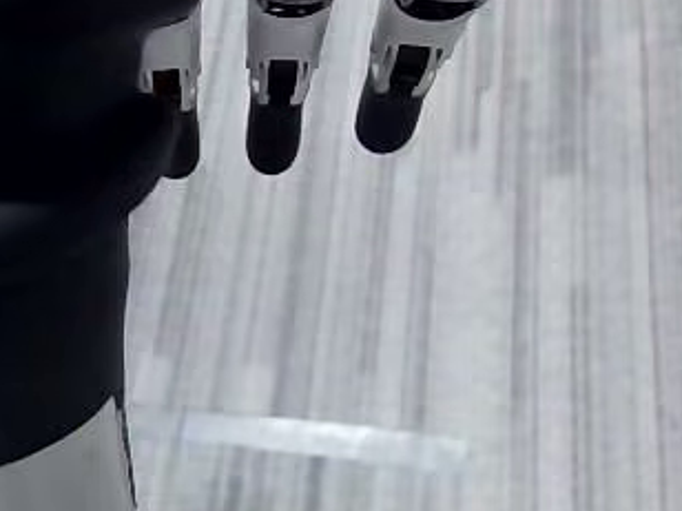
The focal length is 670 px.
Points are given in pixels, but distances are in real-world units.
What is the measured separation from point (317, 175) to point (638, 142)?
0.945 feet

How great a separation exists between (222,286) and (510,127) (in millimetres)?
318

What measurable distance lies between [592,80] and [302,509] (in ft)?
1.606

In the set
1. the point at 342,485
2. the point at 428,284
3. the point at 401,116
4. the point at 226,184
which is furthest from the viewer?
the point at 226,184

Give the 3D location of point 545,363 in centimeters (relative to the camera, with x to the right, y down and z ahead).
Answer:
(16.5, 9.2, 59.5)

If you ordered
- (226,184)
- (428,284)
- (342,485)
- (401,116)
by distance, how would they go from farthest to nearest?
(226,184) > (428,284) > (342,485) > (401,116)

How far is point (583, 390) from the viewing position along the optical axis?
22.86 inches

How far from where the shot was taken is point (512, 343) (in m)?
0.607

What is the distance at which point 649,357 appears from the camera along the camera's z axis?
1.924ft

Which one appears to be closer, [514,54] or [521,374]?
[521,374]

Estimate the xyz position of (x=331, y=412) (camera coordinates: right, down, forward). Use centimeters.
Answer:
(-0.9, 14.0, 59.9)

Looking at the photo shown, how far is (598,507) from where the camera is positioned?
53.8 cm

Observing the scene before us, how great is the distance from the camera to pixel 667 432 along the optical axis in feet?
1.831

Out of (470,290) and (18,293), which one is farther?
(470,290)

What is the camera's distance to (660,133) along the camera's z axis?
2.240 feet

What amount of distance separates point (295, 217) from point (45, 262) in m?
0.660

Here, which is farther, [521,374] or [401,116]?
[521,374]

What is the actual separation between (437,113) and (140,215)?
330 mm

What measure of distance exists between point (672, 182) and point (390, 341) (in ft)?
0.899

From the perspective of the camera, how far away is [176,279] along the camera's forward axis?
0.689m

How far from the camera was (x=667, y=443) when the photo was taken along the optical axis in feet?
1.817

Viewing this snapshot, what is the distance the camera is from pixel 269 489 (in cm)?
57.4

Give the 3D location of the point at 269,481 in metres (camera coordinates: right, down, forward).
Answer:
(-0.062, 0.199, 0.577)
